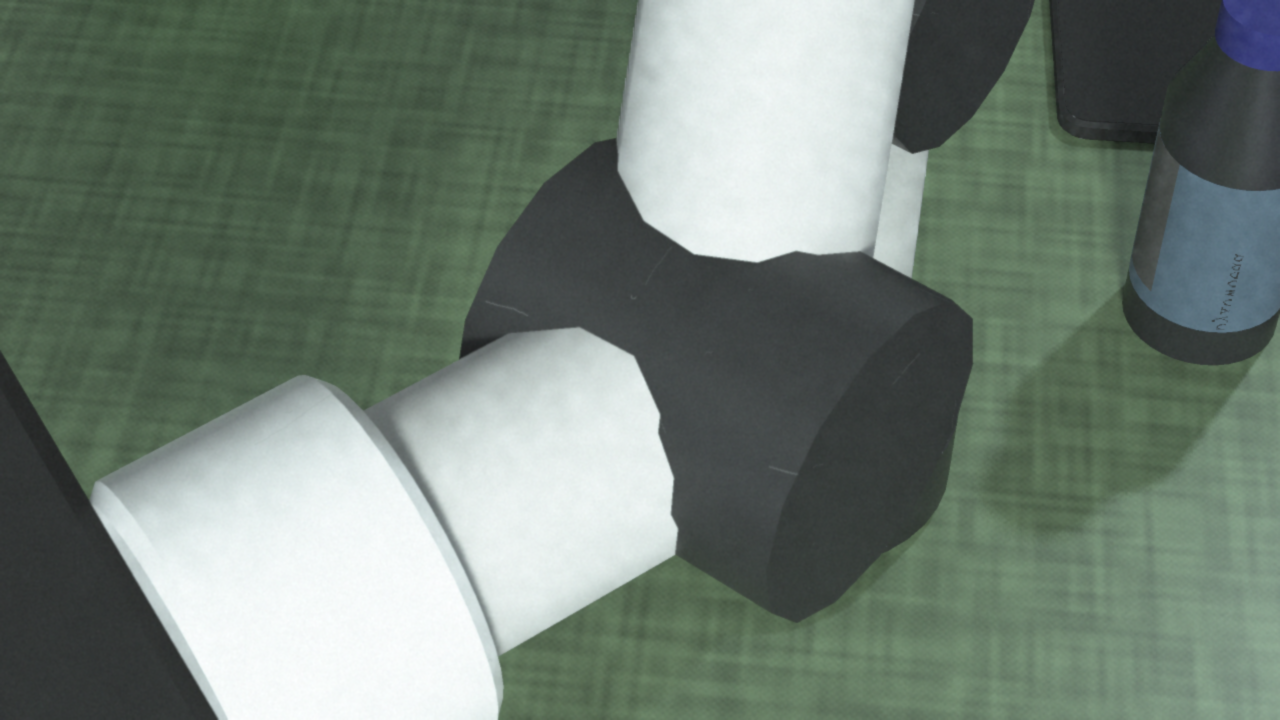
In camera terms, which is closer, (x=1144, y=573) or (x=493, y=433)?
(x=493, y=433)

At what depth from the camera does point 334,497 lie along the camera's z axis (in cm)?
45.0

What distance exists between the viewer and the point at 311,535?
44.7 cm

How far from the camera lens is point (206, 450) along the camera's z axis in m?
0.46

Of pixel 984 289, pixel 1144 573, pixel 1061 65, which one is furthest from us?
pixel 1061 65

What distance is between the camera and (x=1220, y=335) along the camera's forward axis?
2.700ft

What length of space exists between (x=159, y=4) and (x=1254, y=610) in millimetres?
448

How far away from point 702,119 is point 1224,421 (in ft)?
1.24

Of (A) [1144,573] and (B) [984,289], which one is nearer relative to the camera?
(A) [1144,573]

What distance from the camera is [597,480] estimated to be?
1.553 ft

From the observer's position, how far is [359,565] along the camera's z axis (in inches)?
17.60

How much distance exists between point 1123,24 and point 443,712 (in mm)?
554

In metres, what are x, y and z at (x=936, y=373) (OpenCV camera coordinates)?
(0.057, 0.003, 0.499)

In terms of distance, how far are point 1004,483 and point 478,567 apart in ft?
1.17

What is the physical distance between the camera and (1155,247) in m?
0.81

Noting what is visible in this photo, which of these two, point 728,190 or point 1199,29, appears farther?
point 1199,29

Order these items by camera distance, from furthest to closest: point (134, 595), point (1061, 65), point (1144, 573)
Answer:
point (1061, 65)
point (1144, 573)
point (134, 595)

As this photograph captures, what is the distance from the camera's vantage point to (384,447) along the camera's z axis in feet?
1.50

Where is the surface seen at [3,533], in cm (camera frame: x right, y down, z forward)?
(-11.2, 3.0, 45.9)

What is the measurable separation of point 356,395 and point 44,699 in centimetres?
37.0

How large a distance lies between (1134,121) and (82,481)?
37.7 centimetres

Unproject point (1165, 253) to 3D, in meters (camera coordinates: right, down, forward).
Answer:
(0.163, -0.033, 0.811)

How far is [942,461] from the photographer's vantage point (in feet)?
2.51
